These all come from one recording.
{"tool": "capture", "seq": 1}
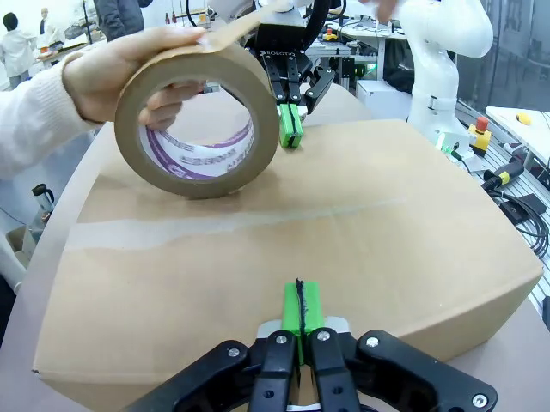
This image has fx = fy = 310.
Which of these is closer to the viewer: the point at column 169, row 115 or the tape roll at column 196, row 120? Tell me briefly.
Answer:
Going with the point at column 169, row 115.
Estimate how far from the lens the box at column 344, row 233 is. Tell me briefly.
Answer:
Approximately 20.4 centimetres.
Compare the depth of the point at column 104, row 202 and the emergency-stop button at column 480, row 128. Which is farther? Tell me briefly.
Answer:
I think the emergency-stop button at column 480, row 128.
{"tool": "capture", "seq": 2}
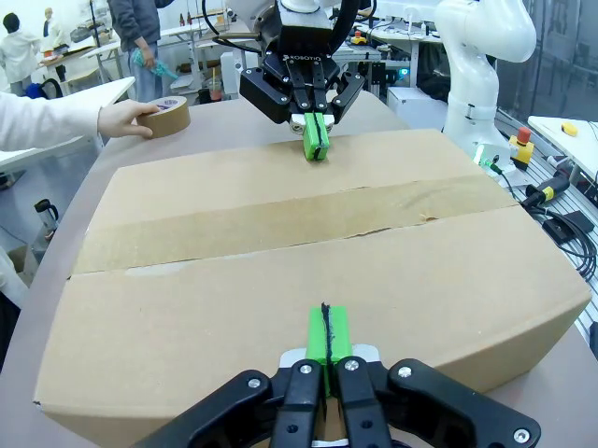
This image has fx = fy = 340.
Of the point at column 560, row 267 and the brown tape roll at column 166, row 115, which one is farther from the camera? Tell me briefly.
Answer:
The brown tape roll at column 166, row 115 is further.
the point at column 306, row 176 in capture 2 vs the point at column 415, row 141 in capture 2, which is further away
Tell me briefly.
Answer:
It would be the point at column 415, row 141 in capture 2.
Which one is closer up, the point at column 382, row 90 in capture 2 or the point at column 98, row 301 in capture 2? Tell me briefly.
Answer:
The point at column 98, row 301 in capture 2 is the nearer one.
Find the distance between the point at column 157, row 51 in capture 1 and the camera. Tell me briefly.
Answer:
Depth: 19.4 centimetres.
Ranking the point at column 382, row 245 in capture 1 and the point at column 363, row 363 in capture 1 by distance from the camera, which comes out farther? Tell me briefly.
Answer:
The point at column 382, row 245 in capture 1 is the farther one.
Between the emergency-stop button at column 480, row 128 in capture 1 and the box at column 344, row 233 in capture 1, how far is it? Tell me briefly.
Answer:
Roughly 79.2 centimetres in a straight line.
